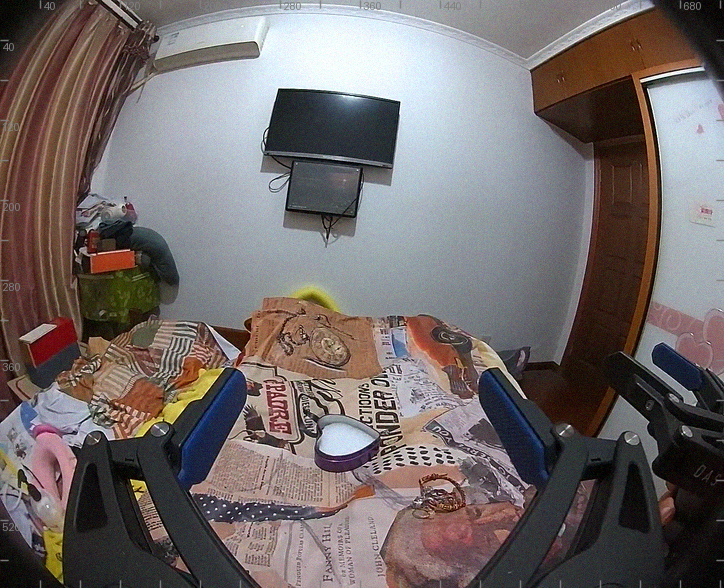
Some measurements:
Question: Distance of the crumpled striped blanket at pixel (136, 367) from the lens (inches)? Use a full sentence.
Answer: The distance between the camera and the crumpled striped blanket at pixel (136, 367) comes out to 26.9 in.

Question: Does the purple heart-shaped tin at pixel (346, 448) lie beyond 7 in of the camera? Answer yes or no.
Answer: yes

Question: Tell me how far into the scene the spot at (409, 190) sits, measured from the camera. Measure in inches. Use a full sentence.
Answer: The camera sees the spot at (409, 190) at a depth of 61.1 in.

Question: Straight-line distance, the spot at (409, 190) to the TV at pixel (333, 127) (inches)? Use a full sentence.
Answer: The vector from the spot at (409, 190) to the TV at pixel (333, 127) has a length of 22.9 in.

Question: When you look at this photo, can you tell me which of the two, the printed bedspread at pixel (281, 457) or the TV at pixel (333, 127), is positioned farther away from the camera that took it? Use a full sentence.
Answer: Between the printed bedspread at pixel (281, 457) and the TV at pixel (333, 127), the object deeper in the scene is the TV.

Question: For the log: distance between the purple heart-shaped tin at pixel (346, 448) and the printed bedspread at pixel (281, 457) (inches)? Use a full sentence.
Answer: Going straight from the purple heart-shaped tin at pixel (346, 448) to the printed bedspread at pixel (281, 457) covers 3.8 in.

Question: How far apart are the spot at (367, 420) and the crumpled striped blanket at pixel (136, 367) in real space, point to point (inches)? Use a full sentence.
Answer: In the real scene, the spot at (367, 420) and the crumpled striped blanket at pixel (136, 367) are separated by 31.8 in, point to point.

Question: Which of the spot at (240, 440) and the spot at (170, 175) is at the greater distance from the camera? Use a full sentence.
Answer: Comparing how far the spot at (240, 440) and the spot at (170, 175) are from the camera, the farther is the spot at (170, 175).

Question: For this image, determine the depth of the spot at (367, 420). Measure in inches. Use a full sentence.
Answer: The distance from the camera to the spot at (367, 420) is 17.9 in.

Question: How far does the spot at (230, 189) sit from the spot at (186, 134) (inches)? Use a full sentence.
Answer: Going straight from the spot at (186, 134) to the spot at (230, 189) covers 21.3 in.

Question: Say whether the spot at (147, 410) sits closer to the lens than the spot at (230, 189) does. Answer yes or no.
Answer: yes

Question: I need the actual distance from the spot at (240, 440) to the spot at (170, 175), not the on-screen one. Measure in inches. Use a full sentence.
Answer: A string stretched from the spot at (240, 440) to the spot at (170, 175) would measure 68.2 in.

